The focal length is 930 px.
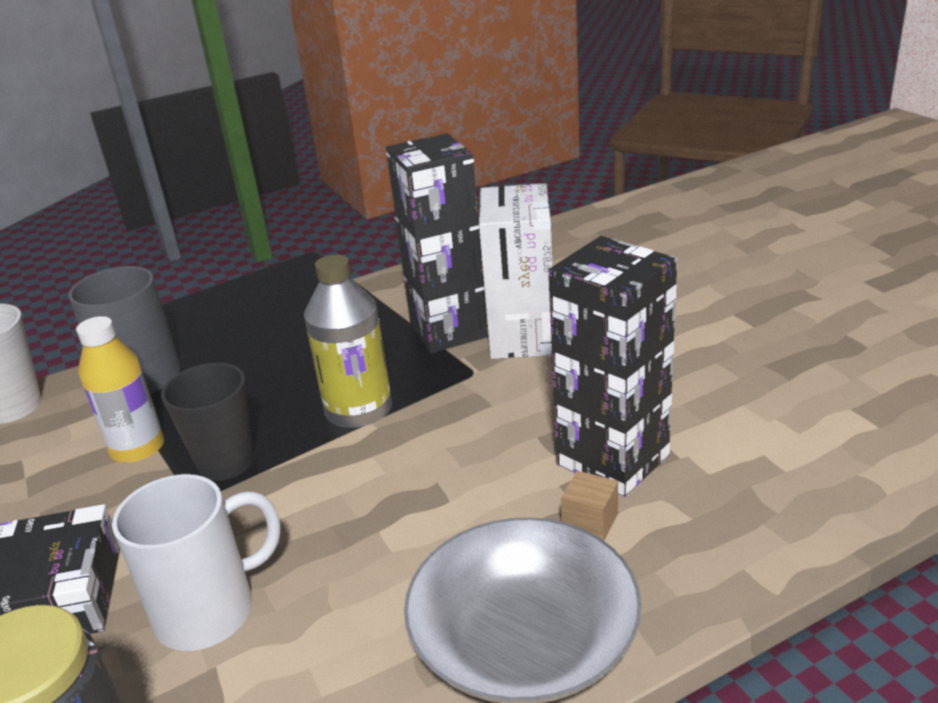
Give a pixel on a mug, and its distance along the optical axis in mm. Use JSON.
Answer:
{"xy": [131, 318], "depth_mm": 929}

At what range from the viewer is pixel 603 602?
2.201 ft

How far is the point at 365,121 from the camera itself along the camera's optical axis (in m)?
3.047

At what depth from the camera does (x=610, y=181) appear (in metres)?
3.317

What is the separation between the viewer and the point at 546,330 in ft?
3.137

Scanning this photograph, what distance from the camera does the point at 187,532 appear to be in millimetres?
717

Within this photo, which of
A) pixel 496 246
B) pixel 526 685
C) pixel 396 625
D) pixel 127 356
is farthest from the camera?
pixel 496 246

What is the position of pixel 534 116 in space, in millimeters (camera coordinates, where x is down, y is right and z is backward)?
(-849, 237, -3351)

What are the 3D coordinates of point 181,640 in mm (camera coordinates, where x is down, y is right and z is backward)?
(211, -210, -677)

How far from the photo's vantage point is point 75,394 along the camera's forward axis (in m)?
0.987

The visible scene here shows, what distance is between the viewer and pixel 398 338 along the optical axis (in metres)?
1.028

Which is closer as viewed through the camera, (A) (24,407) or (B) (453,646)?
(B) (453,646)

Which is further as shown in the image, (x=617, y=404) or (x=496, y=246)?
(x=496, y=246)

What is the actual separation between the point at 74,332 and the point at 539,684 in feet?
7.975

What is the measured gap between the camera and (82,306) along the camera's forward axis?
0.915 m

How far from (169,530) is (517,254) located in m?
0.413

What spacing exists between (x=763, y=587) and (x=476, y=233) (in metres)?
0.444

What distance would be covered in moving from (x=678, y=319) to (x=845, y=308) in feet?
0.587
